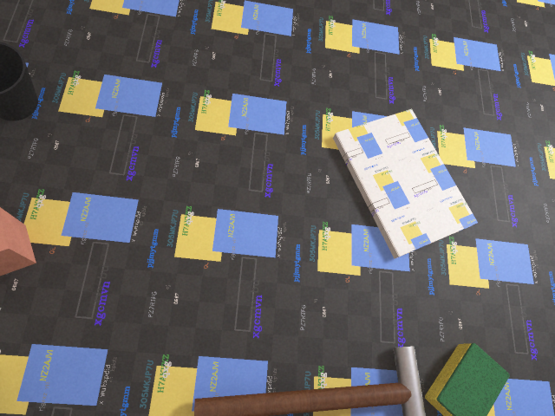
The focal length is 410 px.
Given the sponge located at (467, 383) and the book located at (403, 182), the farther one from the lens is the book.
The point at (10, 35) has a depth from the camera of 0.621 metres.
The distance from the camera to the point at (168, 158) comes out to 0.591 metres.
